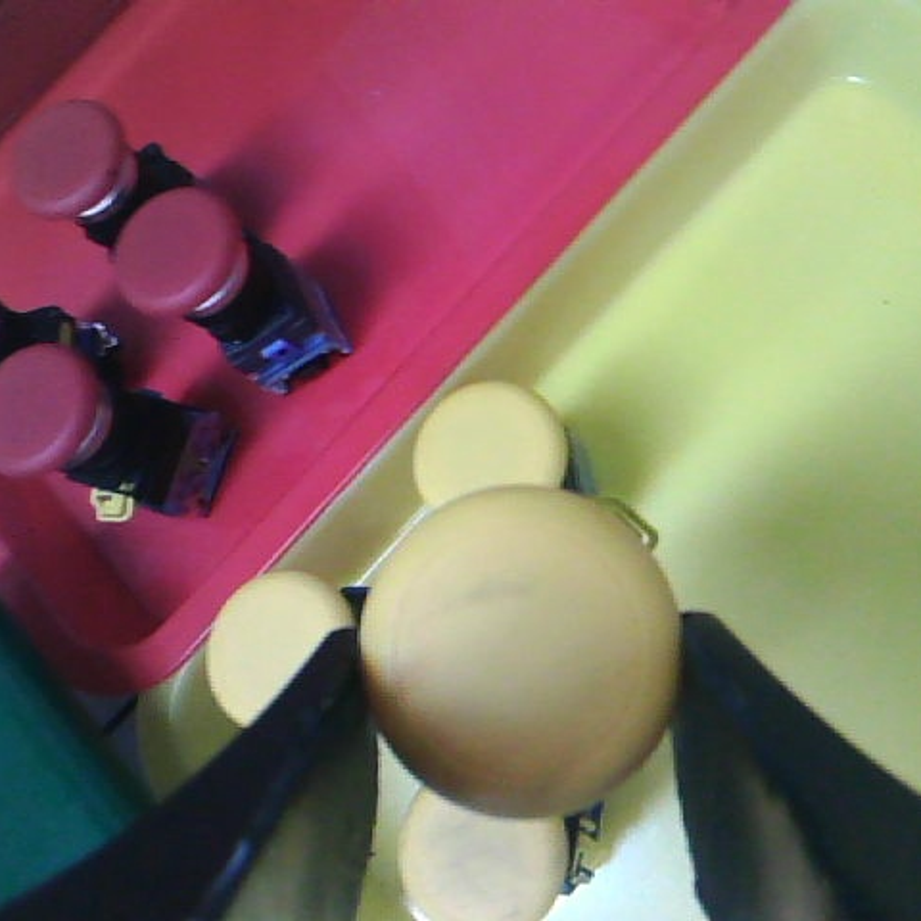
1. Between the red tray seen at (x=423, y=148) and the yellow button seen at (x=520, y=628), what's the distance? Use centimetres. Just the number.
27.1
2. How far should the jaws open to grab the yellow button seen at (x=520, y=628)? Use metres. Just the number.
0.035
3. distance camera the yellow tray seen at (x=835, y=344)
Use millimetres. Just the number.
290
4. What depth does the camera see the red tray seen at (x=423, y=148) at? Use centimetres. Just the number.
34.3
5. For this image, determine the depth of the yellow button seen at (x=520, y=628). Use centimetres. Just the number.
10.5
